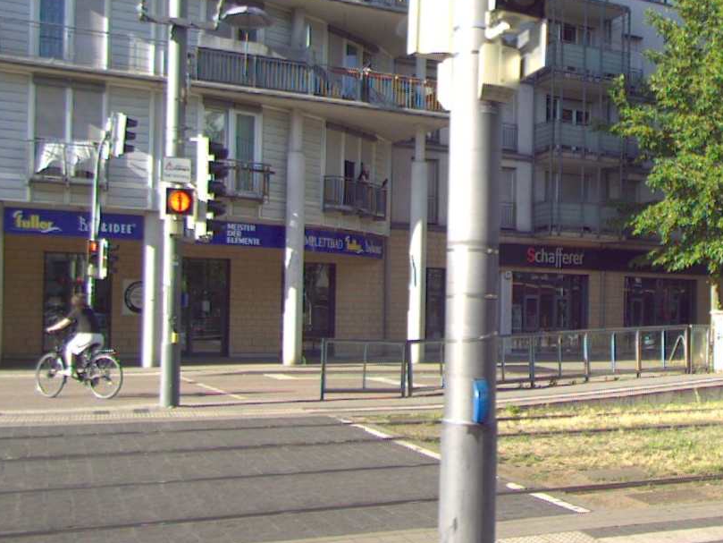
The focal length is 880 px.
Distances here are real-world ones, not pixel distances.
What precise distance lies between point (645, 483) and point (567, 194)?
87.1ft

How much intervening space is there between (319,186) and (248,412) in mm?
14663

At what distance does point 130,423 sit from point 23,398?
4.70m

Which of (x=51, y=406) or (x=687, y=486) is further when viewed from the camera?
(x=51, y=406)

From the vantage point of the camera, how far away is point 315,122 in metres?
26.6

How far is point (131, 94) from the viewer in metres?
23.9

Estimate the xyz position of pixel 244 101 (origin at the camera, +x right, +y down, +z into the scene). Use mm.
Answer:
(-3100, -4472, 25131)

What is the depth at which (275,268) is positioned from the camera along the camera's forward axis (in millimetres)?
29006

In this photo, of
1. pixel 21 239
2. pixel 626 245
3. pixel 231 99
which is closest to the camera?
pixel 231 99

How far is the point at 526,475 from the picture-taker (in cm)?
770

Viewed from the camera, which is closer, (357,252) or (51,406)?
(51,406)

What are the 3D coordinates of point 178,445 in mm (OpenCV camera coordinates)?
(-1883, 1770, 9635)

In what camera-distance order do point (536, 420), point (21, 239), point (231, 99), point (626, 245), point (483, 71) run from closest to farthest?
point (483, 71) < point (536, 420) < point (231, 99) < point (21, 239) < point (626, 245)

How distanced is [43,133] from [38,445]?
49.0ft

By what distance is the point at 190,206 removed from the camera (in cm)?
1305

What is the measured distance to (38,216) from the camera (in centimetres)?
2342

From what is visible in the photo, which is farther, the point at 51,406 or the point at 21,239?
the point at 21,239

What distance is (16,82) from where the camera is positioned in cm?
2306

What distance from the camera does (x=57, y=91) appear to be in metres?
23.3

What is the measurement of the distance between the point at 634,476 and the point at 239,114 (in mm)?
19592

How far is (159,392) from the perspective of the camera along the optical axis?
54.0 ft

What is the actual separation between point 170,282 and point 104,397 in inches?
727

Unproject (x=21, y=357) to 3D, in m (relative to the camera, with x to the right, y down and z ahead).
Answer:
(-9.19, 2.30, 26.00)
